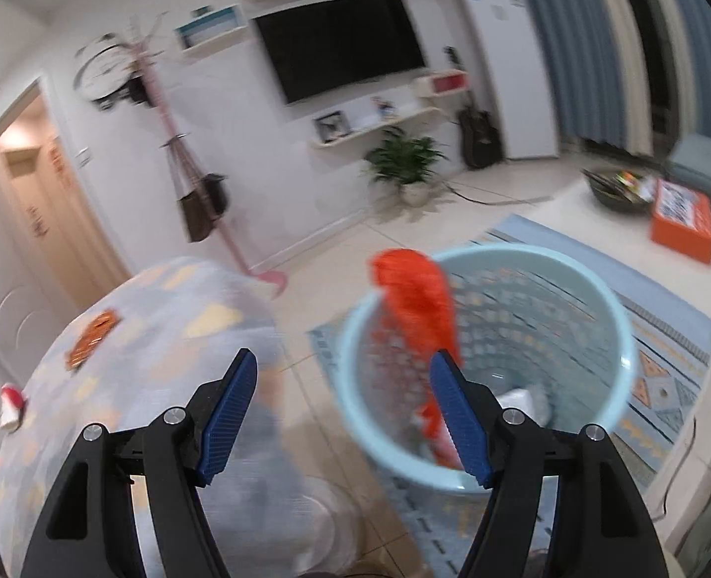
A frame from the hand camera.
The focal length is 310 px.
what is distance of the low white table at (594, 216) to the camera 0.646m.
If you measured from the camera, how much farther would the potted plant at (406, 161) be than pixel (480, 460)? By about 1.653m.
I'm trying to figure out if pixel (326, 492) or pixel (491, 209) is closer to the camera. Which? I'd say pixel (326, 492).
